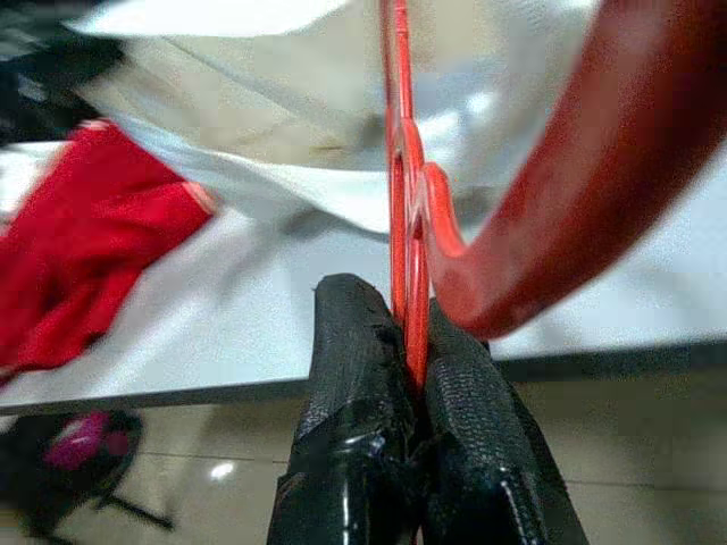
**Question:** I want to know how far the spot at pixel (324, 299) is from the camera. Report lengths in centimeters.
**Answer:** 8.4 cm.

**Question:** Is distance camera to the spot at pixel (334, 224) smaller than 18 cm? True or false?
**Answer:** False.

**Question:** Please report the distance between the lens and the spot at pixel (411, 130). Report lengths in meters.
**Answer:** 0.106 m.

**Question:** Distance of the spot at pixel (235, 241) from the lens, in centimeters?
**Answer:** 39.6 cm.

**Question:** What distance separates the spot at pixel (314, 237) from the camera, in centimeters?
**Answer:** 31.9 cm.

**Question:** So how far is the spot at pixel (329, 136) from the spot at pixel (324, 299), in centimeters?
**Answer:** 22.6 cm.

